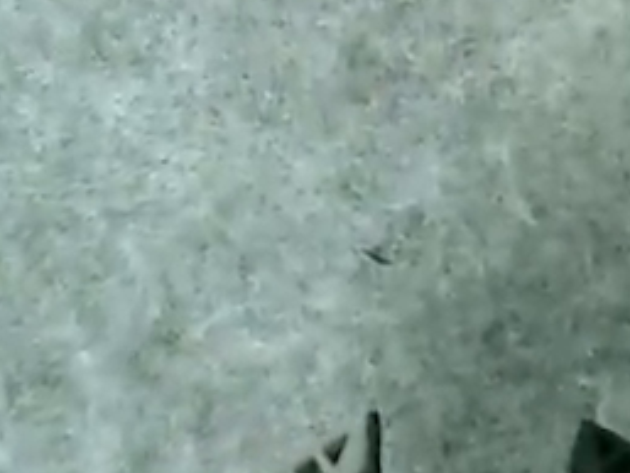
Can you tell how far pixel (523, 234) is from the camera?
About 5.5in
What distance is there between pixel (341, 30) and pixel (236, 381)?
About 1.9in
what is distance of pixel (150, 349) to the camera
About 5.8in
